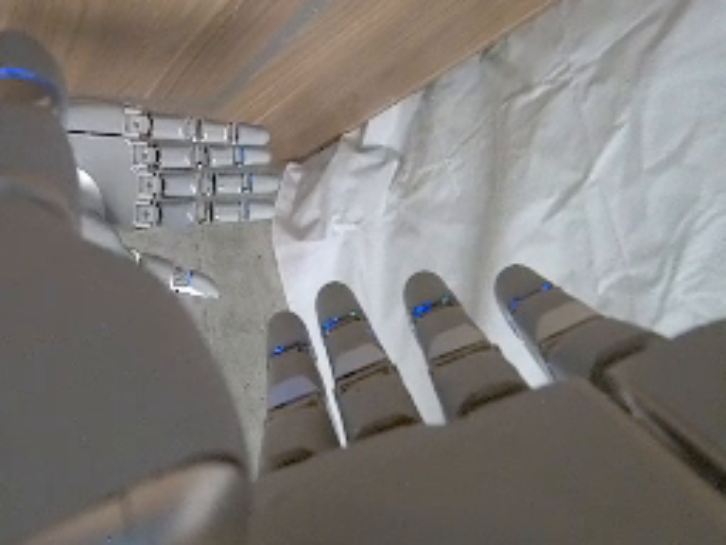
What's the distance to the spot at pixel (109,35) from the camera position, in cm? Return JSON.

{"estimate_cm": 53.9}

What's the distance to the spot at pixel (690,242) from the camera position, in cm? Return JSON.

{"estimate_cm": 60.1}

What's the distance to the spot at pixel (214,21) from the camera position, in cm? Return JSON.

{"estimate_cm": 55.9}

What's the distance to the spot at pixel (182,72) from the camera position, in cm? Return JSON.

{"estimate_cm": 64.6}

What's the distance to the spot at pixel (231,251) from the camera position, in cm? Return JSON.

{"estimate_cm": 98.3}

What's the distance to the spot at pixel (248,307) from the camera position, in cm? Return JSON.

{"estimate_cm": 98.2}

